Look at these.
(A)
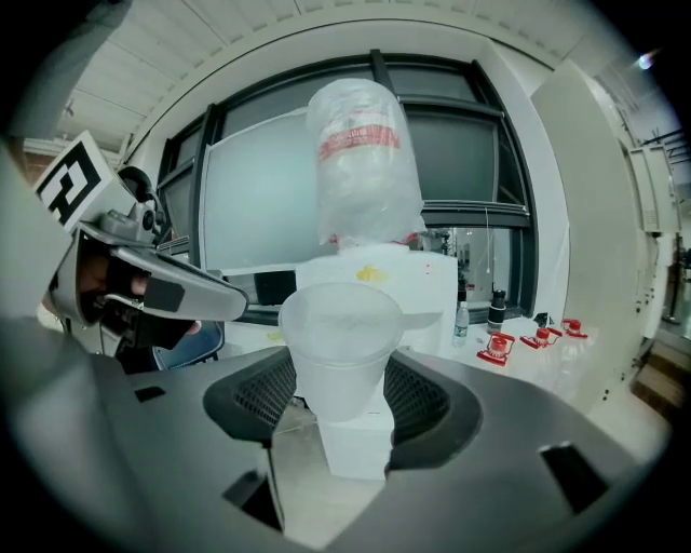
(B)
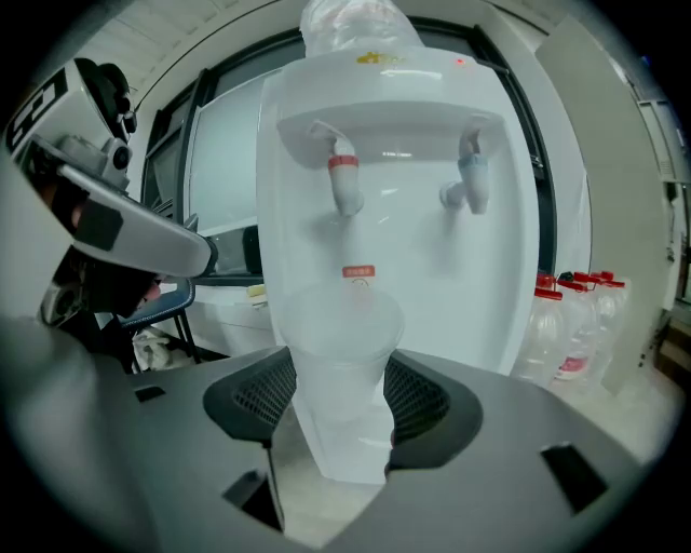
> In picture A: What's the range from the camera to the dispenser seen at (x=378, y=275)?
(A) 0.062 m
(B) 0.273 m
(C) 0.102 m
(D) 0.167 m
(B) 0.273 m
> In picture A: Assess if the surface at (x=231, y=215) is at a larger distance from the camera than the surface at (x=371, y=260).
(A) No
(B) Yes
(B) Yes
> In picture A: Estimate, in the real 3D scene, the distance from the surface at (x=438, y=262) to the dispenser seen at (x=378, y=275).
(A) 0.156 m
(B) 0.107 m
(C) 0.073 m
(B) 0.107 m
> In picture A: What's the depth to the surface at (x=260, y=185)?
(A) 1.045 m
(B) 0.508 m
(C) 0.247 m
(A) 1.045 m
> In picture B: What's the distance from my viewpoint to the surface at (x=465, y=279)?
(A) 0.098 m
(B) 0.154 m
(B) 0.154 m
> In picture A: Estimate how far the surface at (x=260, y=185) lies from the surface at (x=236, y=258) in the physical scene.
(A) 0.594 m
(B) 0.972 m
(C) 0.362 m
(A) 0.594 m
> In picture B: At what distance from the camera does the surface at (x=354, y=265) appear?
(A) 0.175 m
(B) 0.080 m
(A) 0.175 m
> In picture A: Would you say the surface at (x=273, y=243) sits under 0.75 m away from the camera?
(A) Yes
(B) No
(B) No
